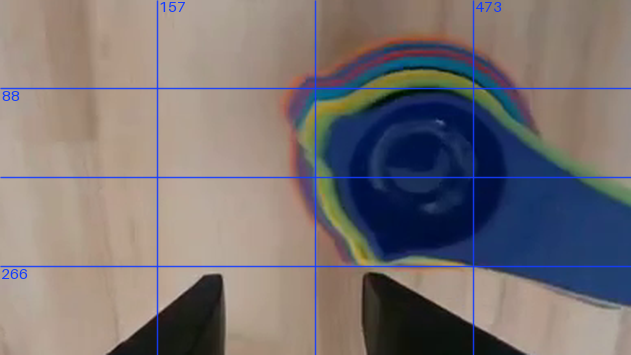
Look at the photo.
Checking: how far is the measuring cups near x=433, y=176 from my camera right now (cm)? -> 17.2 cm.
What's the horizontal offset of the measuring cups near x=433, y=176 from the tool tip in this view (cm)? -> 4.9 cm to the right.
